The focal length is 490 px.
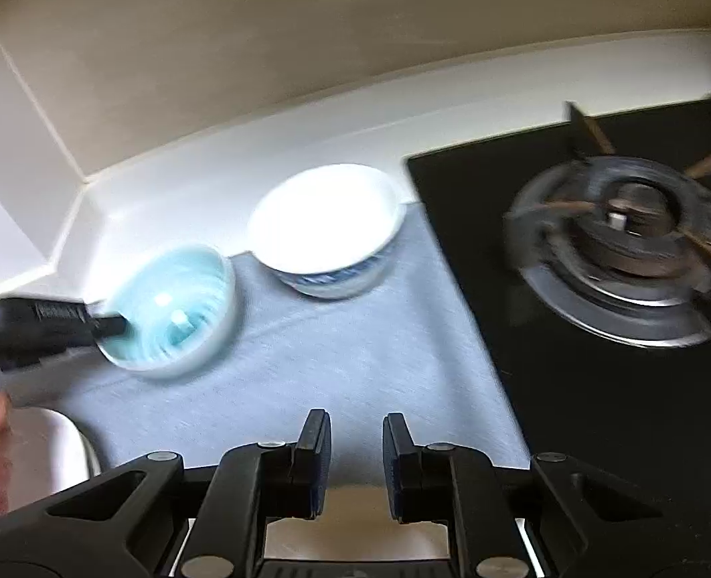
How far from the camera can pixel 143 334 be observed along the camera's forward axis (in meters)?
0.370

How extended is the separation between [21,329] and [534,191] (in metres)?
0.407

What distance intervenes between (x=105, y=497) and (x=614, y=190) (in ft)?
1.245

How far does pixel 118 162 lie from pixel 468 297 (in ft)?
1.423

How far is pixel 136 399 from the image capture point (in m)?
0.371

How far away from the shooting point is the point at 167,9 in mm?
421

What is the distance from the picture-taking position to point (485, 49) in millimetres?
505

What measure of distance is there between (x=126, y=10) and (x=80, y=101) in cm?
11.9

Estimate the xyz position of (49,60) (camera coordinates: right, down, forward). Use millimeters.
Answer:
(-326, -246, 424)

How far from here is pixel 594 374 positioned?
29.4cm

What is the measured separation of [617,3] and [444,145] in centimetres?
29.3

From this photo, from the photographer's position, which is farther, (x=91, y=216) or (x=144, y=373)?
(x=91, y=216)

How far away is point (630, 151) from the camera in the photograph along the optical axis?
422 mm

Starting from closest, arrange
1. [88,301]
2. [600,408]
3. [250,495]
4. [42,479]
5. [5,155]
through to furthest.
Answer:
[250,495]
[600,408]
[42,479]
[5,155]
[88,301]

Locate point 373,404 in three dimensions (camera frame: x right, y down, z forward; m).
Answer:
(0.011, 0.075, 0.321)

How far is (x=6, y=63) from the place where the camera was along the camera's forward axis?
402mm

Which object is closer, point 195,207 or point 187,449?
point 187,449

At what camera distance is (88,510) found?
6.8 centimetres

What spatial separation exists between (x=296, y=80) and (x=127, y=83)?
18.5 cm

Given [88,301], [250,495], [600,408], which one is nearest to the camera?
[250,495]

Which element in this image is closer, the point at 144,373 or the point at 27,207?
the point at 144,373

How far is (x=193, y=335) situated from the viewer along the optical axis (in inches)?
14.65

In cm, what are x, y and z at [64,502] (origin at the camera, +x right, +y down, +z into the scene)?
(-4.7, 3.4, 6.6)
